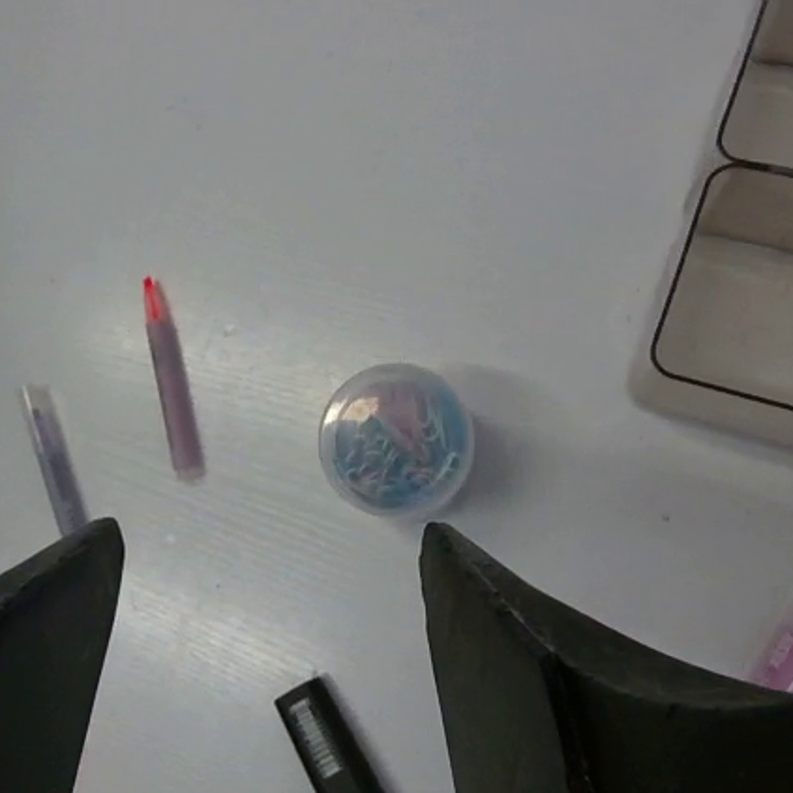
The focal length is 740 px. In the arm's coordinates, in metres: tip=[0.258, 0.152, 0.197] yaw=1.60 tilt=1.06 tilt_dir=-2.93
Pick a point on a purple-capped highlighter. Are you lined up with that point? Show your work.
Purple-capped highlighter: at (355, 788)
Spot straight below the gripper: (417, 549)
Error right in the picture: about -0.025 m
Error up in the picture: about -0.098 m
Picture right, in the arm's axes = (cos(yaw), sin(yaw)) = (cos(1.60), sin(1.60)) = (-0.029, 1.000)
Picture up, in the arm's axes = (-sin(yaw), cos(yaw)) = (-1.000, -0.029)
Move = error right * picture right + error up * picture up = -0.025 * (-0.029, 1.000) + (-0.098) * (-1.000, -0.029) = (0.099, -0.022) m
Target = tip + move = (0.258, 0.152) + (0.099, -0.022) = (0.357, 0.130) m
Distance to move = sqrt(0.099^2 + (-0.022)^2) = 0.101 m
Lined up (within 0.02 m)? 0.101 >= 0.02, so no
